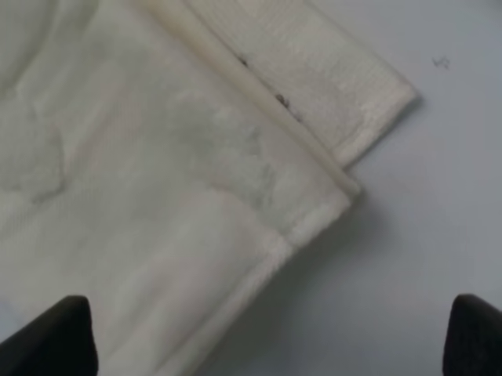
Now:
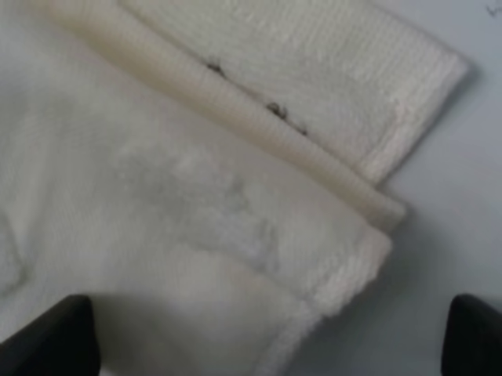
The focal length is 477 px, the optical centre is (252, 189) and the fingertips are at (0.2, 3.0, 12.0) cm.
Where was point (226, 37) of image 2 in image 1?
[256, 42]
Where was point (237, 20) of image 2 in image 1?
[266, 32]
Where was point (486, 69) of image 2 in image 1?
[427, 100]
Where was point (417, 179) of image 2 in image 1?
[371, 170]
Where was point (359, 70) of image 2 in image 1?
[344, 84]
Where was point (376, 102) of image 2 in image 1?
[352, 108]
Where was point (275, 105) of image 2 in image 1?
[281, 97]
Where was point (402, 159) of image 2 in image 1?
[363, 152]
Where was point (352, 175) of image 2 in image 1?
[327, 155]
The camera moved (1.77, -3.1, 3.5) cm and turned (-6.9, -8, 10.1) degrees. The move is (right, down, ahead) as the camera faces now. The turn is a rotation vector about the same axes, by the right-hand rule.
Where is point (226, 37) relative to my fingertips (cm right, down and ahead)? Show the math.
In image 1: (256, 42)
Lens distortion: small
With the camera's turn undone = (256, 42) rotated by (6.9, 8, -10.1) degrees = (292, -29)
Disparity in x = 292 - 226 = 66 px
Pixels from centre = 292 - 252 = 40 px
Depth = (focal length * move right - pixels from centre * move ahead) / disparity = (477 * 1.77 - 40 * 3.5) / 66 = (844.29 - 140) / 66 = 704.29 / 66 = 10.7 cm
Right of the camera = (x - centre x) * depth / focal length = (226 - 252) * 10.7 / 477 = -0.6 cm
Down from the camera = (y - centre y) * depth / focal length = (37 - 189) * 10.7 / 477 = -3.4 cm
From the fingertips = (right, down, depth) - fingertips = (-0.6, -3.4, 10.7) - (0.2, 3.0, 12.0) = (-0.8, -6.4, -1.3) cm
Would closing now pinch that exact spot? no
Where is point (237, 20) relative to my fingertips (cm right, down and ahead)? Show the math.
In image 1: (266, 32)
Lens distortion: small
With the camera's turn undone = (266, 32) rotated by (6.9, 8, -10.1) degrees = (301, -42)
Disparity in x = 301 - 237 = 64 px
Pixels from centre = 301 - 252 = 49 px
Depth = (focal length * move right - pixels from centre * move ahead) / disparity = (477 * 1.77 - 49 * 3.5) / 64 = (844.29 - 171.5) / 64 = 672.79 / 64 = 10.5 cm
Right of the camera = (x - centre x) * depth / focal length = (237 - 252) * 10.5 / 477 = -0.3 cm
Down from the camera = (y - centre y) * depth / focal length = (20 - 189) * 10.5 / 477 = -3.7 cm
From the fingertips = (right, down, depth) - fingertips = (-0.3, -3.7, 10.5) - (0.2, 3.0, 12.0) = (-0.5, -6.7, -1.5) cm
Would closing now pinch that exact spot? no
